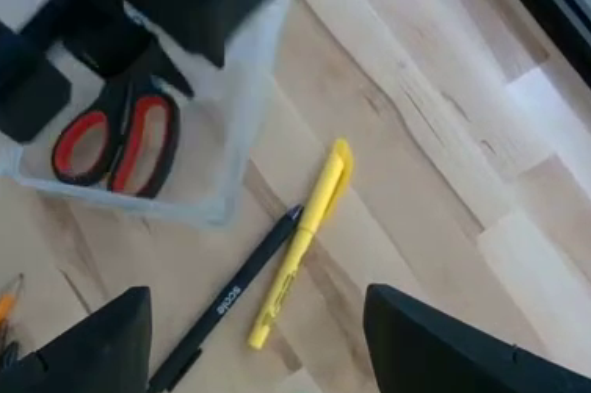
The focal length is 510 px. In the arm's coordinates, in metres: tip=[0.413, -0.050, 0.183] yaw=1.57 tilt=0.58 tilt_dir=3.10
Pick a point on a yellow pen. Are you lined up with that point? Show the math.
Yellow pen: pixel (301, 237)
Going straight down, the gripper lands at: (230, 332)
Offset right in the picture ≈ 0.042 m
Offset up in the picture ≈ 0.055 m
Picture right, in the arm's axes = (cos(yaw), sin(yaw)) = (cos(1.57), sin(1.57)) = (0.001, 1.000)
Picture up, in the arm's axes = (-sin(yaw), cos(yaw)) = (-1.000, 0.001)
Move = offset right × picture right + offset up × picture up = 0.042 × (0.001, 1.000) + 0.055 × (-1.000, 0.001) = (-0.055, 0.042) m
New position = tip + move = (0.413, -0.050) + (-0.055, 0.042) = (0.358, -0.008) m
Length of the move = √((-0.055)² + 0.042²) = 0.069 m
Lined up (within 0.02 m)? 0.069 ≥ 0.02, so no
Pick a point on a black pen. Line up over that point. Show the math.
Black pen: pixel (232, 299)
Going straight down, the gripper lands at: (230, 332)
Offset right in the picture ≈ 0.001 m
Offset up in the picture ≈ 0.018 m
Picture right, in the arm's axes = (cos(yaw), sin(yaw)) = (cos(1.57), sin(1.57)) = (0.001, 1.000)
Picture up, in the arm's axes = (-sin(yaw), cos(yaw)) = (-1.000, 0.001)
Move = offset right × picture right + offset up × picture up = 0.001 × (0.001, 1.000) + 0.018 × (-1.000, 0.001) = (-0.018, 0.001) m
New position = tip + move = (0.413, -0.050) + (-0.018, 0.001) = (0.395, -0.049) m
Length of the move = √((-0.018)² + 0.001²) = 0.018 m
Lined up already (within 0.02 m)? 0.018 < 0.02, so yes
